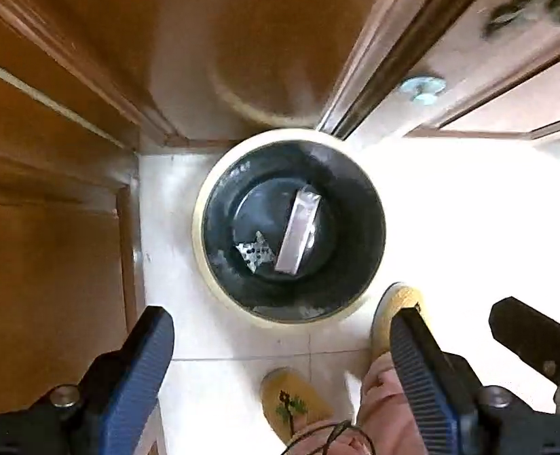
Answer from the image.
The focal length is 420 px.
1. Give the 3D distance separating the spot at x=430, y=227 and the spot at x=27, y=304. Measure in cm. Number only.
63.0
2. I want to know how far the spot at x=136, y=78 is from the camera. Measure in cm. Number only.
29.3
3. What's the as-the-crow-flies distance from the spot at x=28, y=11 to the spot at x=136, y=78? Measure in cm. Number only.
12.8
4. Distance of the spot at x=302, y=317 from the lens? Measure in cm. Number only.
49.8
